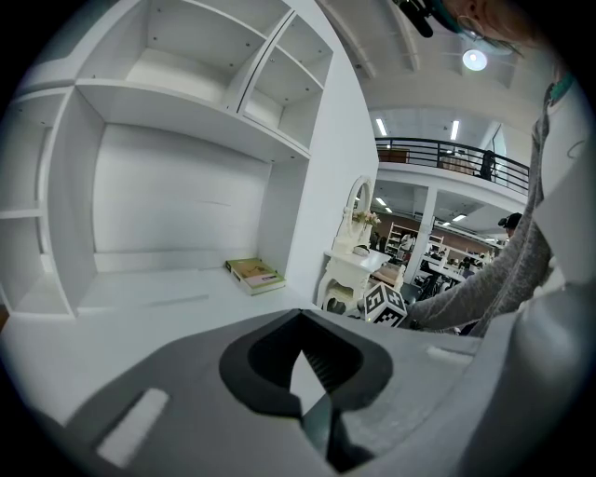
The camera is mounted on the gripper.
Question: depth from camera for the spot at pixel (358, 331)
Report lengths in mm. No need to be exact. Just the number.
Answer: 71

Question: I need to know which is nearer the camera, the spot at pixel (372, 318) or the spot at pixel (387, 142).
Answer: spot at pixel (372, 318)

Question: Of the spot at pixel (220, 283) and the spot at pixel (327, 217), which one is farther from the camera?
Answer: spot at pixel (327, 217)

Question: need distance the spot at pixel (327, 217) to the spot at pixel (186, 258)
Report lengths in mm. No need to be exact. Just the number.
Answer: 969

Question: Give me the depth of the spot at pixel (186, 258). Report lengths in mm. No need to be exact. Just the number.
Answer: 462

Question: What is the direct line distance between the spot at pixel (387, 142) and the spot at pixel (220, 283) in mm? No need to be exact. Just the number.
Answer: 4847

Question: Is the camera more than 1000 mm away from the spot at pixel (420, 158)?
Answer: Yes.

